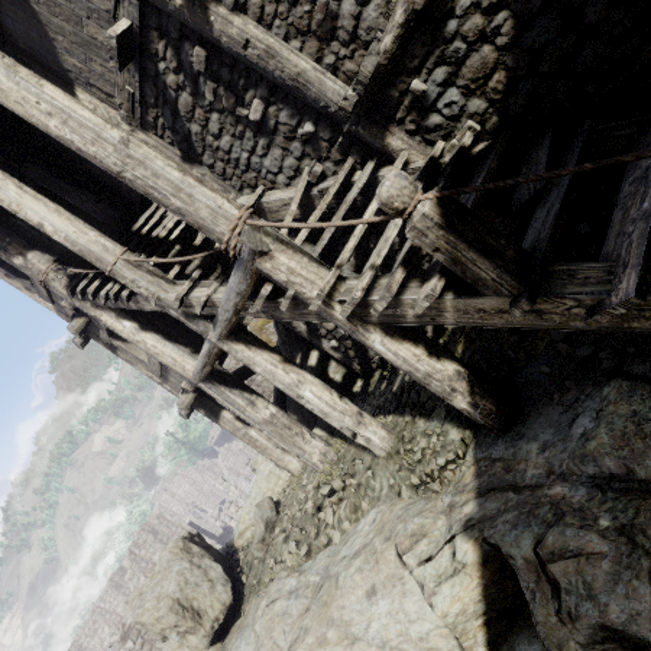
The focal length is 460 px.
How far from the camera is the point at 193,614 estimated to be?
8.72m

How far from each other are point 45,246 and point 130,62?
388 centimetres

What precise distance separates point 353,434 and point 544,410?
2.89 metres

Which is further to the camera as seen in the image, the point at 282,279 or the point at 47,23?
the point at 47,23

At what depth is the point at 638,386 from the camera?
352 cm

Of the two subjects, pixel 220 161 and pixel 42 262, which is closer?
pixel 220 161

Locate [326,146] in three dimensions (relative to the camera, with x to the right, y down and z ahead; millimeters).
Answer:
(-17, -2246, 5926)

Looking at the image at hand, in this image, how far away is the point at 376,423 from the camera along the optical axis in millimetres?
6761

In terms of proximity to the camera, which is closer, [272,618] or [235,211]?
[235,211]

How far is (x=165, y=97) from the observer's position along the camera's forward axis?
645cm

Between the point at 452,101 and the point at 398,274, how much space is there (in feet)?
6.93

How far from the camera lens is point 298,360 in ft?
36.1

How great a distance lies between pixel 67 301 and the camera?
837 cm

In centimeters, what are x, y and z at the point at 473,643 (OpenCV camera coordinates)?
(130, 283, 416)

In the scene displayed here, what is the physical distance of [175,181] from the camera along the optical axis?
427 centimetres

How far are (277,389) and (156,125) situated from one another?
21.1ft

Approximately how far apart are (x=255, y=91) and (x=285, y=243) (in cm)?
256

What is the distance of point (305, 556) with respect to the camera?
24.5 feet

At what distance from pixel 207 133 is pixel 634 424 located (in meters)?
6.10

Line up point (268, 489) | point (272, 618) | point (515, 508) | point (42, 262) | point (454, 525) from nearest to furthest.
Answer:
point (515, 508), point (454, 525), point (272, 618), point (42, 262), point (268, 489)

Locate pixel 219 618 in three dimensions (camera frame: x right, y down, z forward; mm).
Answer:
(-2092, 5711, 8711)

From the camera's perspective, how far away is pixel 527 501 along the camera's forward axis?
3.98m

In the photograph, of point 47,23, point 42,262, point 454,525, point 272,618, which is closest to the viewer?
point 454,525
